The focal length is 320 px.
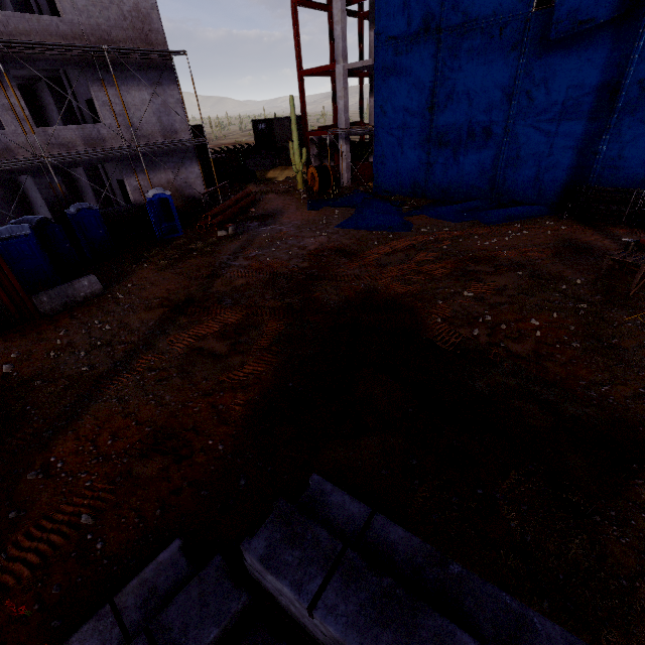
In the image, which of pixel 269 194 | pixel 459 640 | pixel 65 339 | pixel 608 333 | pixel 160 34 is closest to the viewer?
pixel 459 640

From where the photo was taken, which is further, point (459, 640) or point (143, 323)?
point (143, 323)

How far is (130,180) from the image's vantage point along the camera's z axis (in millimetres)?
18141

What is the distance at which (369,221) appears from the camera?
17016 millimetres

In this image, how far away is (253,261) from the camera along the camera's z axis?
1384 cm

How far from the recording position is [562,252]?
11984 millimetres

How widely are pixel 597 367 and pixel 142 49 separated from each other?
860 inches

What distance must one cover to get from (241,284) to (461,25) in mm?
16561

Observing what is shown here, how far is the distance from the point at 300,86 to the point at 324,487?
29112 millimetres

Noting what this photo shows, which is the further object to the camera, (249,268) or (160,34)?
(160,34)

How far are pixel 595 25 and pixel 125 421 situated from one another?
21.4 m

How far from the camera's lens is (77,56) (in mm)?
15031

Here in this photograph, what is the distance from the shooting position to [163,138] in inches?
738

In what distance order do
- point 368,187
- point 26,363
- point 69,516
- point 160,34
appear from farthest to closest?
point 368,187
point 160,34
point 26,363
point 69,516

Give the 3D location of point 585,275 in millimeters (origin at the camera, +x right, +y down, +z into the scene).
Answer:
(8465, -1511, 10398)

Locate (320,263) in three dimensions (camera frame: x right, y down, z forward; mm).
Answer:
(-62, -2412, 13195)

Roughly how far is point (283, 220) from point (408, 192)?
8564mm

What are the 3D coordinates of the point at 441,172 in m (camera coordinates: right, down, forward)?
(7.11, -8.90, 19.19)

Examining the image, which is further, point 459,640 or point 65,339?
point 65,339

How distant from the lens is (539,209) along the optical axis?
16.0 meters

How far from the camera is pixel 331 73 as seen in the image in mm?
26781

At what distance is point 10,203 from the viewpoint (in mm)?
20469

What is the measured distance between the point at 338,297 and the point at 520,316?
528cm
